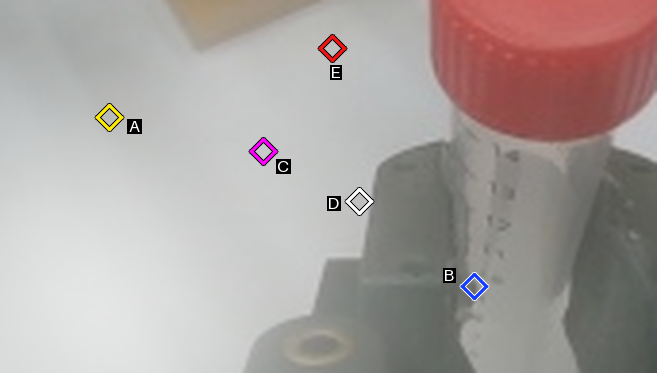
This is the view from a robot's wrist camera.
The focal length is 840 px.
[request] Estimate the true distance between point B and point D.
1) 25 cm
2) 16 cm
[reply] 2
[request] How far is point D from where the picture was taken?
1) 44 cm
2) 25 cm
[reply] 2
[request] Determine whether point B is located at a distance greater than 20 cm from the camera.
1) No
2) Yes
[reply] 1
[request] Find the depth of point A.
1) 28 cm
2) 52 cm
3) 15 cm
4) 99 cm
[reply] 1
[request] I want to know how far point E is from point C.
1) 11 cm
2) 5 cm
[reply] 2
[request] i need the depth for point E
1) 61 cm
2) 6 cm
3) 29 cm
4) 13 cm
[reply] 3
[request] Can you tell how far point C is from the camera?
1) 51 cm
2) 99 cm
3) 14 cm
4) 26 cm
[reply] 4
